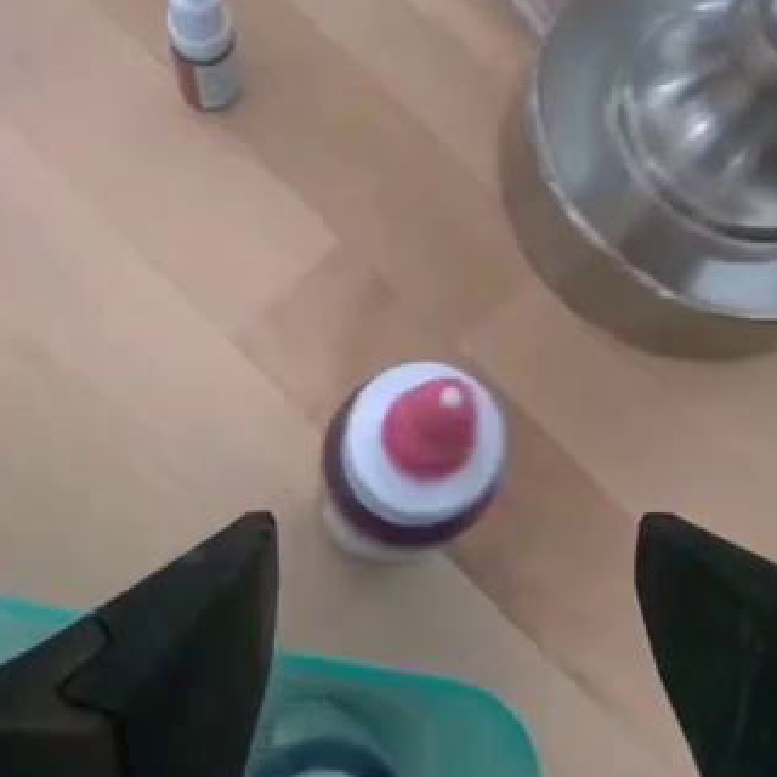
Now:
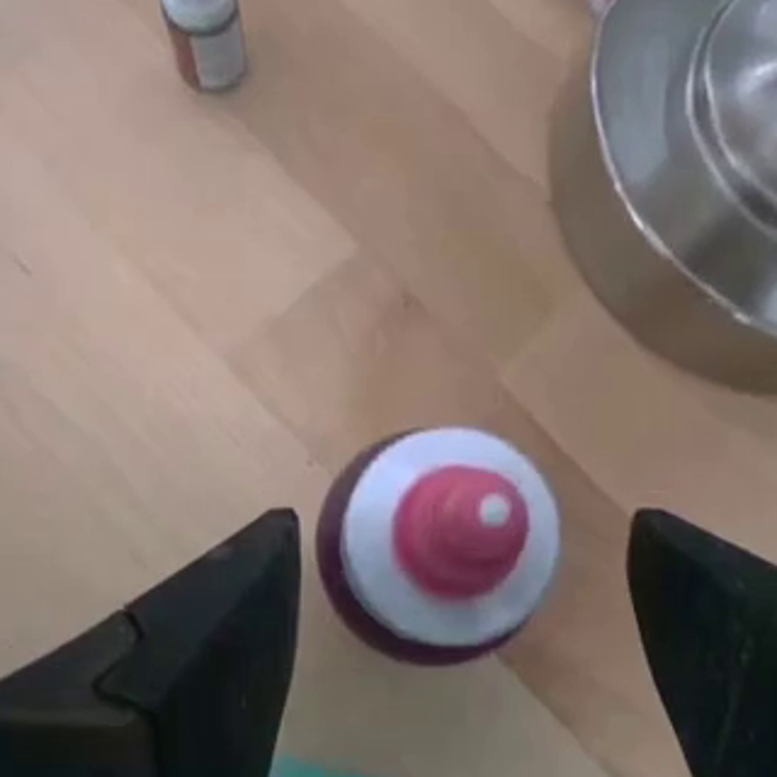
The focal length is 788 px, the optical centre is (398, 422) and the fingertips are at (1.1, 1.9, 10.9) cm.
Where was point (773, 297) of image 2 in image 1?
[690, 275]
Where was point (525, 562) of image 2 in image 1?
[484, 459]
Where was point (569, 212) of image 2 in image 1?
[516, 208]
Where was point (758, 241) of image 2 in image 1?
[676, 229]
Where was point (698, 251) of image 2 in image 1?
[627, 239]
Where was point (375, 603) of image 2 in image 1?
[371, 491]
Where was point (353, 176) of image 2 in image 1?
[332, 182]
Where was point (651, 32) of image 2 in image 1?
[581, 56]
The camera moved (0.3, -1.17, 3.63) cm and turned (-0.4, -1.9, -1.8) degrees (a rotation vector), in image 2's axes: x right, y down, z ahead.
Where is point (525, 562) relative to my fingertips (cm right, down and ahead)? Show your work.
Same point in image 1: (484, 459)
Lens distortion: small
Corrected for the turn = (484, 459) rotated by (0.4, 1.9, 1.8) degrees = (509, 457)
Disparity in y = 457 - 562 = -105 px
Pixels from centre = 457 - 422 = 35 px
Depth = (focal length * move down - pixels from centre * move ahead) / disparity = (788 * (-1.17) - 35 * 3.63) / (-105) = (-921.96 - 127.05) / (-105) = -1049.01 / (-105) = 10.0 cm
Right of the camera = (x - centre x) * depth / focal length = (525 - 398) * 10.0 / 788 = 1.6 cm
Down from the camera = (y - centre y) * depth / focal length = (562 - 422) * 10.0 / 788 = 1.8 cm
From the fingertips = (right, down, depth) - fingertips = (1.6, 1.8, 10.0) - (1.1, 1.9, 10.9) = (0.5, -0.1, -0.9) cm
Is that point where the fingertips would close? yes
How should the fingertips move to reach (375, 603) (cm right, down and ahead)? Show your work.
Same point in image 1: (371, 491)
Lens distortion: small
Corrected for the turn = (371, 491) rotated by (0.4, 1.9, 1.8) degrees = (395, 485)
Disparity in y = 485 - 603 = -118 px
Pixels from centre = 485 - 422 = 63 px
Depth = (focal length * move down - pixels from centre * move ahead) / disparity = (788 * (-1.17) - 63 * 3.63) / (-118) = (-921.96 - 228.69) / (-118) = -1150.65 / (-118) = 9.8 cm
Right of the camera = (x - centre x) * depth / focal length = (375 - 398) * 9.8 / 788 = -0.3 cm
Down from the camera = (y - centre y) * depth / focal length = (603 - 422) * 9.8 / 788 = 2.3 cm
From the fingertips = (right, down, depth) - fingertips = (-0.3, 2.3, 9.8) - (1.1, 1.9, 10.9) = (-1.4, 0.4, -1.1) cm
Is that point where the fingertips would close? yes
